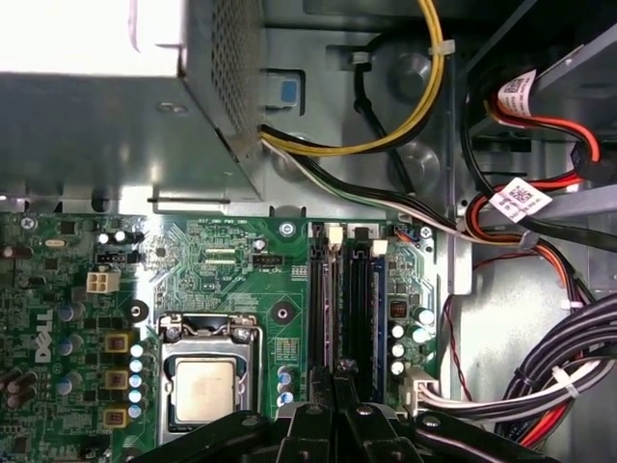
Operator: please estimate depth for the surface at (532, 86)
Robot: 14.7 centimeters.
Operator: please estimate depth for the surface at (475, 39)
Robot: 21.0 centimeters.
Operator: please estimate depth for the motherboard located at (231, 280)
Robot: 19.7 centimeters.
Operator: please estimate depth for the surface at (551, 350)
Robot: 15.2 centimeters.
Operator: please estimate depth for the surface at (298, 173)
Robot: 20.9 centimeters.
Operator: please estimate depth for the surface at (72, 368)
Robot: 19.2 centimeters.
